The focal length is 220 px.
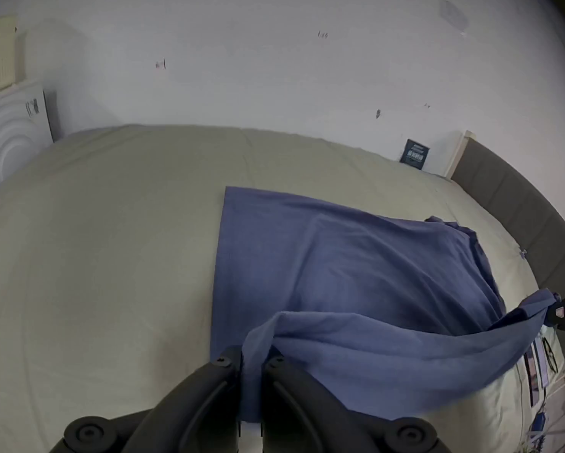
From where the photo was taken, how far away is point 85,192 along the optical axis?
307 millimetres

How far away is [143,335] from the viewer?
161mm

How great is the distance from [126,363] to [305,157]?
24.43 inches

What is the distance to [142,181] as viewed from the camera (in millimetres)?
366

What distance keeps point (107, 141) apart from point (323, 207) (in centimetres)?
71.6

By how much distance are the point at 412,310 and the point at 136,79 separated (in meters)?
1.176

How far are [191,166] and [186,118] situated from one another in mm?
546

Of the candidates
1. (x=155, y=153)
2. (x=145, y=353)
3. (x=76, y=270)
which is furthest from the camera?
(x=155, y=153)

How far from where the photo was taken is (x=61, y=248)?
0.200 m

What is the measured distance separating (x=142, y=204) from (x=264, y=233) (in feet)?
0.699

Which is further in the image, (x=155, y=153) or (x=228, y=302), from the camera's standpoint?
(x=155, y=153)

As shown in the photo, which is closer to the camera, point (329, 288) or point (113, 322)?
point (113, 322)

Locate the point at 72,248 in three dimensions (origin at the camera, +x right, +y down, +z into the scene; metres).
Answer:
(-0.295, 0.021, 0.207)

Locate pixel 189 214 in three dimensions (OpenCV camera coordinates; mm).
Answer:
(-143, -21, 315)

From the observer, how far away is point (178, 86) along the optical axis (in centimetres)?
73.0

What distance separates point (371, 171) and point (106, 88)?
116.1 centimetres

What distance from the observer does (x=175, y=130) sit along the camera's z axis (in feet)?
2.202

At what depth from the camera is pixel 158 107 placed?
76.4 centimetres

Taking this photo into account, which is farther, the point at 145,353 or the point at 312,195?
the point at 312,195

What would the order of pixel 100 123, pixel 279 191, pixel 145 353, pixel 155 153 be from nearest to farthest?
pixel 145 353 → pixel 279 191 → pixel 155 153 → pixel 100 123

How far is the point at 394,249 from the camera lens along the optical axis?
0.341 m

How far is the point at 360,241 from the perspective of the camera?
33.8 centimetres

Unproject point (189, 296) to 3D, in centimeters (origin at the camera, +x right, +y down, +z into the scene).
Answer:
(-10.0, 7.4, 21.0)
